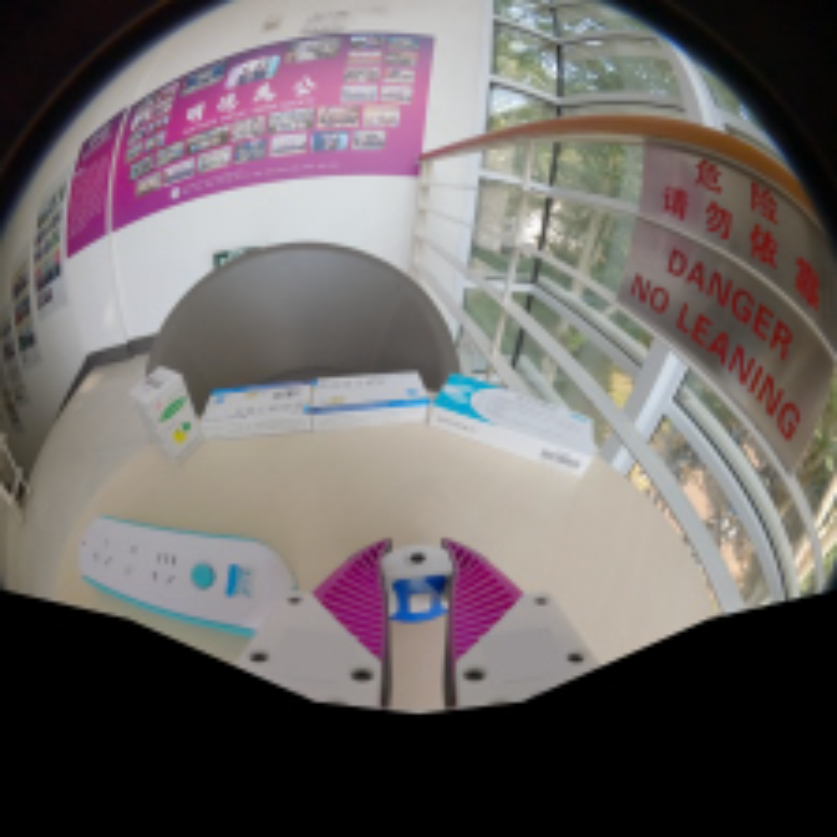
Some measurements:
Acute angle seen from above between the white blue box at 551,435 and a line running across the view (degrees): 23 deg
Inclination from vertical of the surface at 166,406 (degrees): 3 deg
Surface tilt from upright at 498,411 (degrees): 89 deg
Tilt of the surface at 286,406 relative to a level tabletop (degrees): 4 deg
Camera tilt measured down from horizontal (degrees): 40 deg
